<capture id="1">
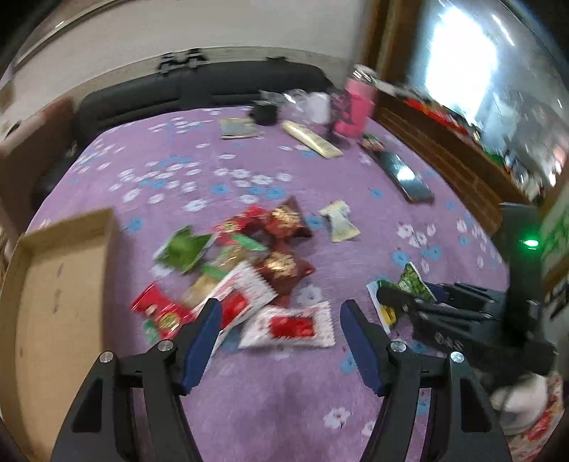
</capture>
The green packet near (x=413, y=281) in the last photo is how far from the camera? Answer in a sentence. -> It's roughly 0.185 m from the lens.
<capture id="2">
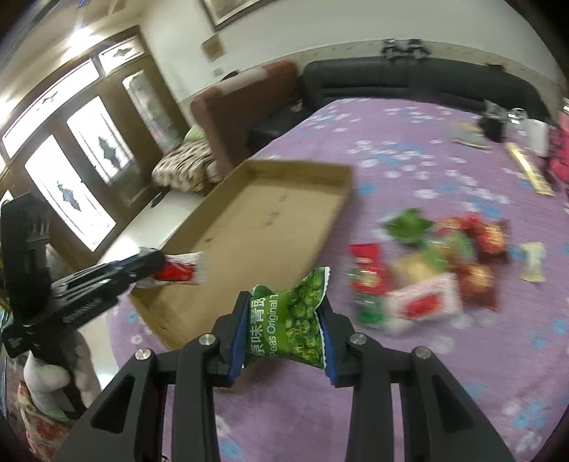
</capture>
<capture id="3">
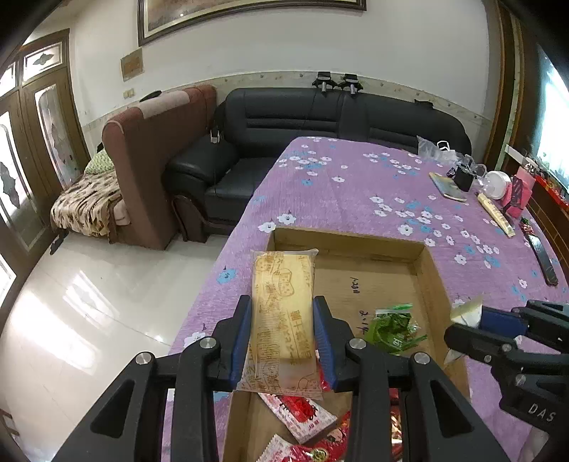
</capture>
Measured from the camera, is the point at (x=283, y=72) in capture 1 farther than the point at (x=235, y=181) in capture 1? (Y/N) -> Y.
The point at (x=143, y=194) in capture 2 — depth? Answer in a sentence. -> I'd say 2.530 m.
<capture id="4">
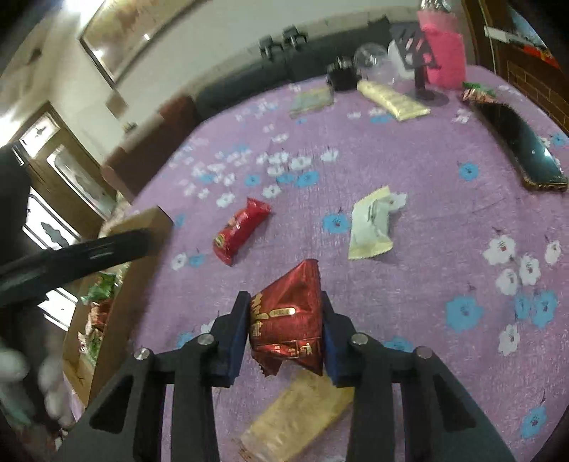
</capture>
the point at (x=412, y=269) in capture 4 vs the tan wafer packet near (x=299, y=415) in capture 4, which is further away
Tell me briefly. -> Looks like the point at (x=412, y=269) in capture 4.
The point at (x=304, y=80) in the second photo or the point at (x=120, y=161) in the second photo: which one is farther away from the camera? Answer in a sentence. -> The point at (x=120, y=161) in the second photo is farther.
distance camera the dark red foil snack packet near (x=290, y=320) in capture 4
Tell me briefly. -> 0.091 m from the camera.
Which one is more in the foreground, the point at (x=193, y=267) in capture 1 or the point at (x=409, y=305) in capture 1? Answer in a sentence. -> The point at (x=409, y=305) in capture 1 is nearer the lens.
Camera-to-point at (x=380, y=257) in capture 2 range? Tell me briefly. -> Looks like 0.195 m.
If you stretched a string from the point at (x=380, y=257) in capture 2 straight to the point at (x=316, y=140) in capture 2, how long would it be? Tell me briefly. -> 0.326 m or so.
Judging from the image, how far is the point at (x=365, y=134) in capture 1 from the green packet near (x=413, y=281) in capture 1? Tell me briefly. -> About 0.397 m, straight-line.
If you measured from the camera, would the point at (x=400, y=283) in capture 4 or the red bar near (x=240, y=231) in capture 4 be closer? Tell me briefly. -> The point at (x=400, y=283) in capture 4, I think.
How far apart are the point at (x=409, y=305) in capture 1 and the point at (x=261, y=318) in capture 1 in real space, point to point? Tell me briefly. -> Approximately 0.121 m.
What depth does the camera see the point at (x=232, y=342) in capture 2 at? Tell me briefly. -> Close to 0.076 m.
